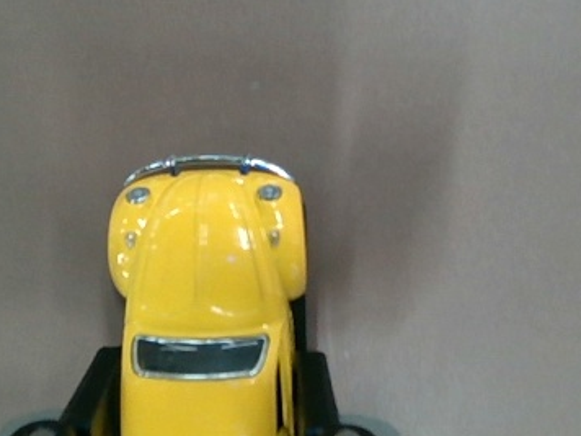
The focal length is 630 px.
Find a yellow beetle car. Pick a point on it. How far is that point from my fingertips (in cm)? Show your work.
Where the fingertips would meet: pixel (215, 386), depth ≈ 16.4 cm
Yellow beetle car: pixel (208, 252), depth ≈ 13.4 cm
Forward = object depth - fingertip depth = 13.4 - 16.4 = -3.0 cm
Right of the fingertips ≈ 0.0 cm
Down from the fingertips ≈ -3.9 cm
Total distance = sqrt(forward^2 + right^2 + down^2) = sqrt((-3.0)^2 + 0.0^2 + (-3.9)^2) = 4.9 cm
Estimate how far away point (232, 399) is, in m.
0.128
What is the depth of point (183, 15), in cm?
15.9
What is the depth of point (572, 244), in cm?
15.7
